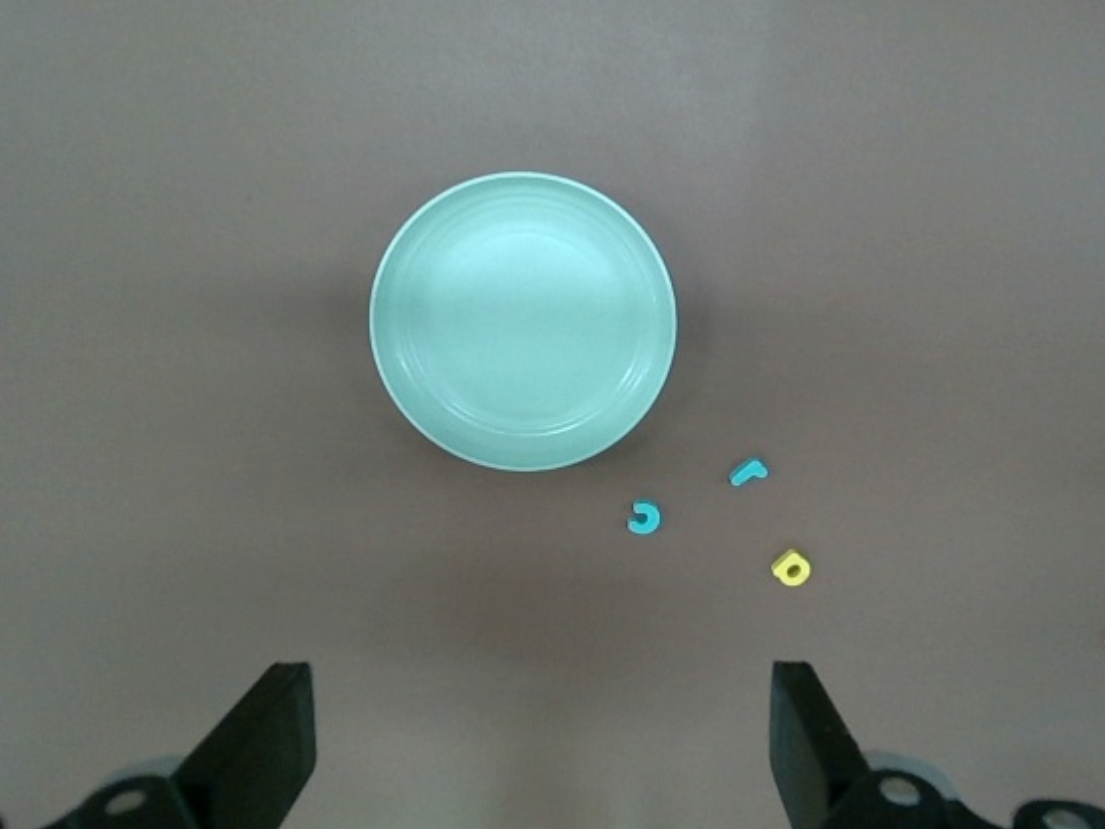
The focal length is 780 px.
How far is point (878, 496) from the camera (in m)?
0.58
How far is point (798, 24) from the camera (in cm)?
48.2
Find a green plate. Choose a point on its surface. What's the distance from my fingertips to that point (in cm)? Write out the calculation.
Where the fingertips would meet: at (544, 679), depth ~ 16.4 cm
Green plate: at (522, 302), depth ~ 51.9 cm
Forward = object depth - fingertip depth = 51.9 - 16.4 = 35.5 cm
Right of the fingertips ~ -3.7 cm
Down from the fingertips ~ -11.8 cm
Straight-line distance = sqrt(forward**2 + right**2 + down**2) = sqrt(35.5**2 + (-3.7)**2 + (-11.8)**2) = 37.6 cm
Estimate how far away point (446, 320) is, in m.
0.52
